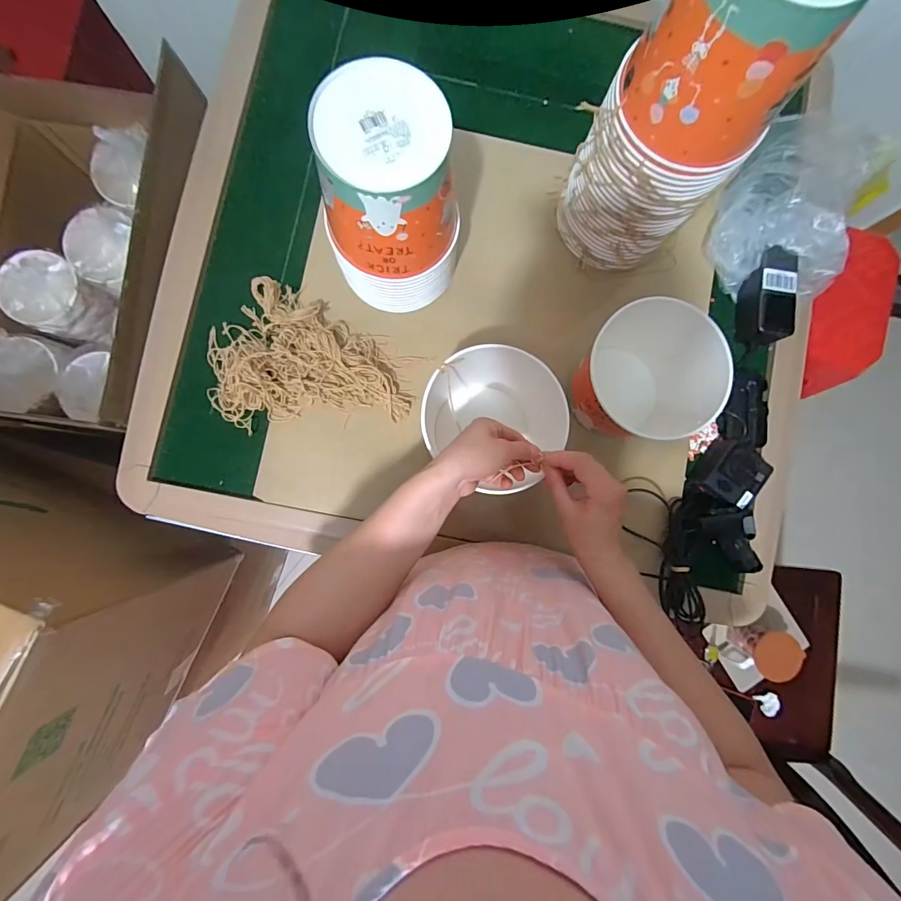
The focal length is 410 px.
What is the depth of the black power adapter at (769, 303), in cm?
60.4
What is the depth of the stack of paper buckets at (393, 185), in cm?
48.5
